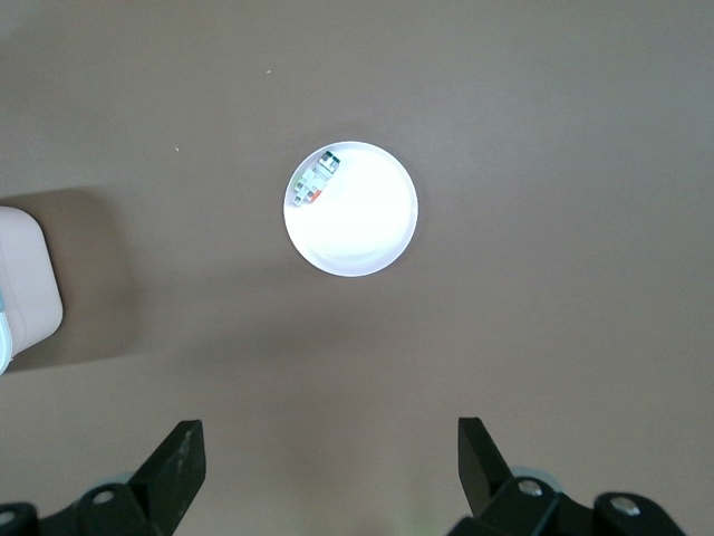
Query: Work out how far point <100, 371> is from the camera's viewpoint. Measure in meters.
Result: 0.661 meters or so.
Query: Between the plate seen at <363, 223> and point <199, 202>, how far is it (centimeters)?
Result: That's roughly 23.7 centimeters.
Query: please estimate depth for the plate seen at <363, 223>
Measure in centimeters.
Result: About 61.1 centimeters from the camera.
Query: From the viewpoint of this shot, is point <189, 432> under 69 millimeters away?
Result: nope
